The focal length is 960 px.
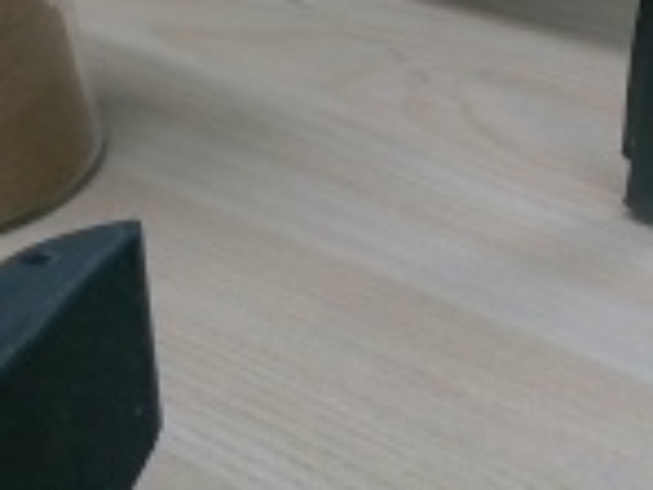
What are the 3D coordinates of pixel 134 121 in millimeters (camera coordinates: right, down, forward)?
(-33, -22, 176)

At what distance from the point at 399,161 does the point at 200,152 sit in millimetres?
33

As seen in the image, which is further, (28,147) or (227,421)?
(28,147)

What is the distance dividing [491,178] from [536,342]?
38 millimetres

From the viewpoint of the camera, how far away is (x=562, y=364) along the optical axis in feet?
0.40

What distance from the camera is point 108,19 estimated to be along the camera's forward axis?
0.686ft

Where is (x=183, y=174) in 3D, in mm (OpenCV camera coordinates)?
(-23, -12, 162)

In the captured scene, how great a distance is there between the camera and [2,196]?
149mm

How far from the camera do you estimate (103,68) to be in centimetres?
19.1

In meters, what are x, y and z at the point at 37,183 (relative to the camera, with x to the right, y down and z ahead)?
(-0.043, -0.010, 0.152)

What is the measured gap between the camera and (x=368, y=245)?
144 mm

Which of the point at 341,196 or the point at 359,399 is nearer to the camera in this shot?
the point at 359,399

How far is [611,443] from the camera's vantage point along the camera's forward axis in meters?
0.11

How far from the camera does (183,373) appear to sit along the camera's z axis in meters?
0.13

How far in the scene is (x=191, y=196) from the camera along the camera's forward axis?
0.16 m

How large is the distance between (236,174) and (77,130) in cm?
2.5

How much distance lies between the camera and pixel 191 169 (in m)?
0.16

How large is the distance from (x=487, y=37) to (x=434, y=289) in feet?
0.26

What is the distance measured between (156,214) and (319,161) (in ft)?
0.09

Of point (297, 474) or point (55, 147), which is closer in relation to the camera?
point (297, 474)

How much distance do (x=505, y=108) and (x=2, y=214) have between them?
8.5 centimetres
